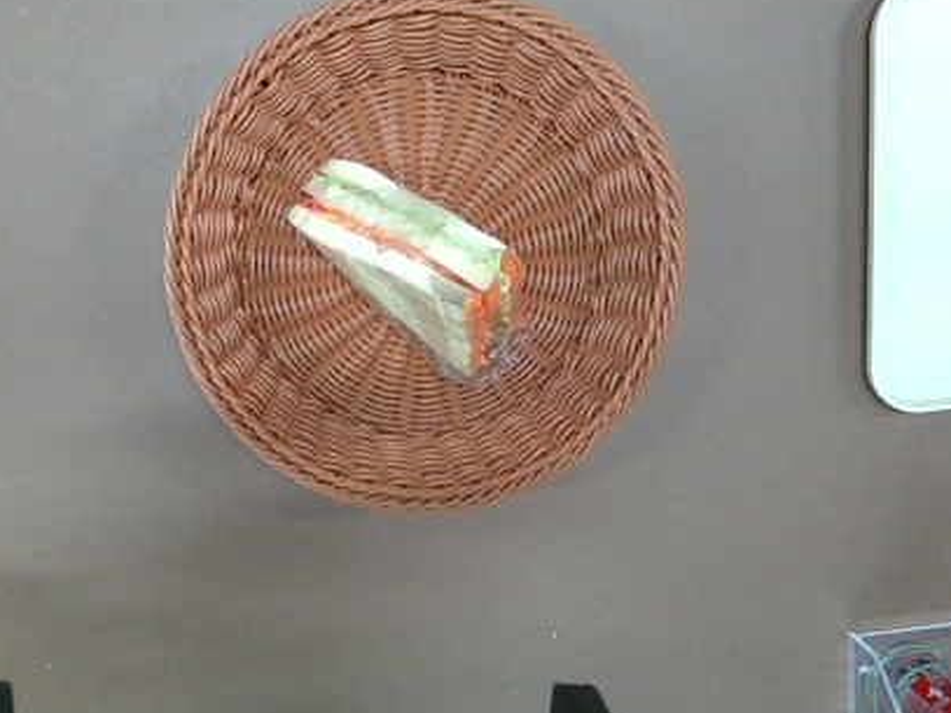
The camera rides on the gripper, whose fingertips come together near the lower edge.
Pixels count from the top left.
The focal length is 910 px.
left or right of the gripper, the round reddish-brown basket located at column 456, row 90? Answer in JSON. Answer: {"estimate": "right"}
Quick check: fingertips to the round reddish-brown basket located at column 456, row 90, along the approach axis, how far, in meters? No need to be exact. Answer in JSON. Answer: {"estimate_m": 0.40}
